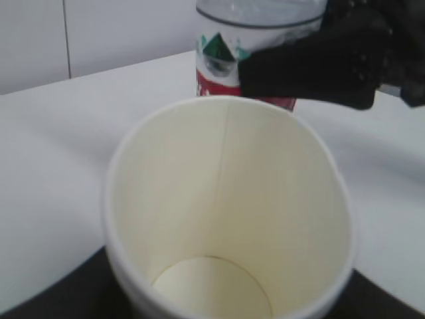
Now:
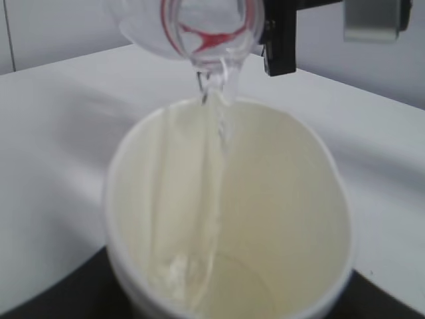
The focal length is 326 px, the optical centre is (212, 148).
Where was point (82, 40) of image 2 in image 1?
[131, 49]
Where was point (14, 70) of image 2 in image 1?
[69, 77]
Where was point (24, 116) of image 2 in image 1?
[81, 119]
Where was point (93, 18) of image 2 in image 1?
[142, 29]
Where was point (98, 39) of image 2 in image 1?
[145, 49]
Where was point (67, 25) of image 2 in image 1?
[118, 35]
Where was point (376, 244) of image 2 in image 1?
out of view
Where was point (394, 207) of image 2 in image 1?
out of view
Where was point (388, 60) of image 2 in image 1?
out of view
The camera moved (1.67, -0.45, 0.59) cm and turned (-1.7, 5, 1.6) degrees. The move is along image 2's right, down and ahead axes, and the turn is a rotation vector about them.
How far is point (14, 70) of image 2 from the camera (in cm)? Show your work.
Same point in image 1: (69, 77)
Lens distortion: small
Corrected for the turn = (69, 77) rotated by (1.7, -5, -1.6) degrees = (30, 68)
Parallax in x = 30 - 14 = 16 px
Pixels from centre = 30 - 212 = -182 px
Depth = (focal length * move right - pixels from centre * move ahead) / parallax = (326 * 1.67 - (-182) * 0.59) / 16 = (544.42 - (-107.38)) / 16 = 651.8 / 16 = 40.7 cm
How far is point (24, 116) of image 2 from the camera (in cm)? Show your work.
Same point in image 1: (81, 119)
Lens distortion: small
Corrected for the turn = (81, 119) rotated by (1.7, -5, -1.6) degrees = (45, 112)
Parallax in x = 45 - 24 = 21 px
Pixels from centre = 45 - 212 = -167 px
Depth = (focal length * move right - pixels from centre * move ahead) / parallax = (326 * 1.67 - (-167) * 0.59) / 21 = (544.42 - (-98.53)) / 21 = 642.95 / 21 = 30.6 cm
